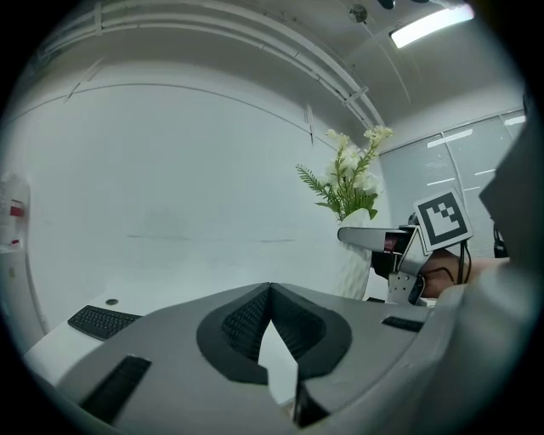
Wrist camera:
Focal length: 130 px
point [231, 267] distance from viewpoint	73 cm
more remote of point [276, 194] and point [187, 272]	Point [276, 194]
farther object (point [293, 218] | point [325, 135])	Point [325, 135]
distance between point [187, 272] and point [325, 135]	201 cm
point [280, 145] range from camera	106 cm
